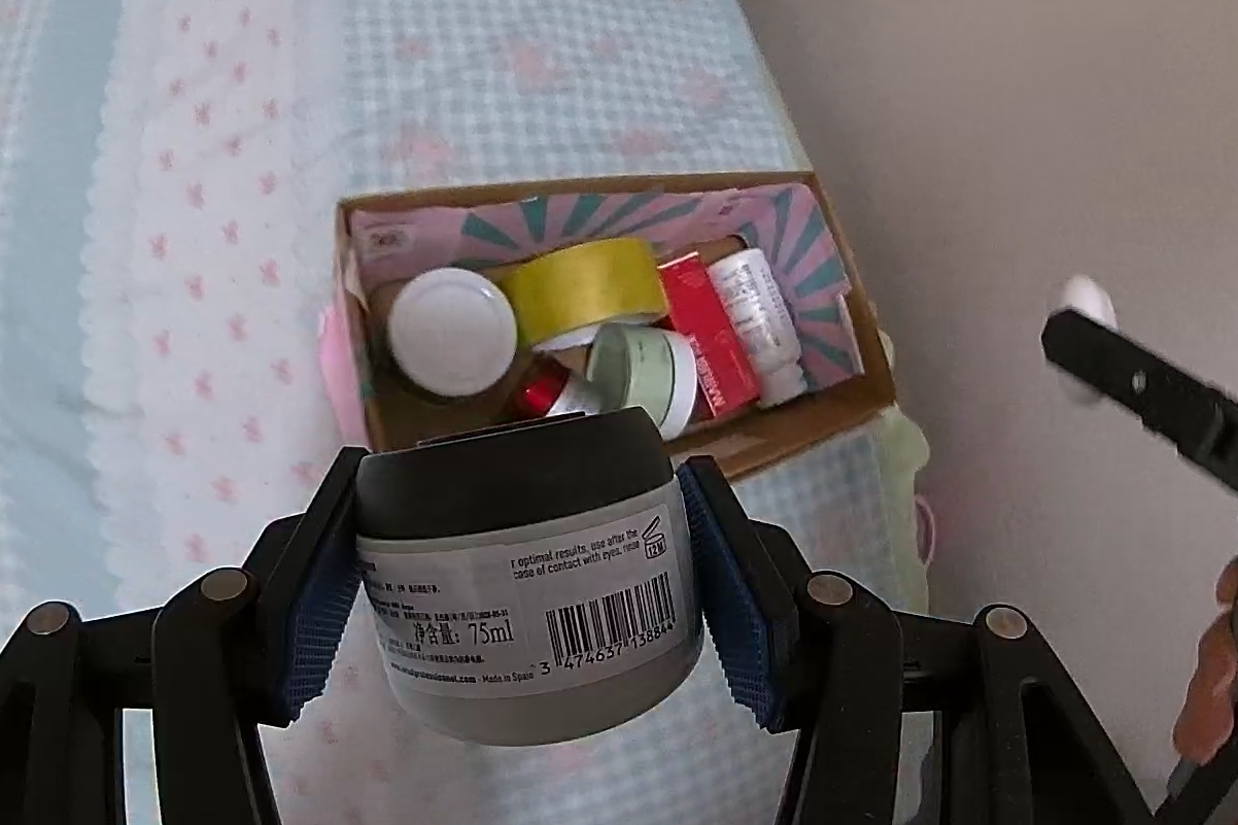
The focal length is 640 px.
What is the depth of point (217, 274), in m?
0.358
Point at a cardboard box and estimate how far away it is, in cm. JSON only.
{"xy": [401, 415], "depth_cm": 35.2}
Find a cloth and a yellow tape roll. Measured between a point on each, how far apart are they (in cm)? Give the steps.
Cloth: pixel (34, 156), depth ≈ 32.9 cm
Yellow tape roll: pixel (560, 295), depth ≈ 34.3 cm
Difference across the image ≈ 37.1 cm
Depth difference = 34.3 − 32.9 = 1.4 cm
Distance = √(difference across the image² + depth difference²) = √(37.1² + 1.4²) = 37.1 cm
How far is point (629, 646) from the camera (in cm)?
8.0
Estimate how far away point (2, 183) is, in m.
0.316
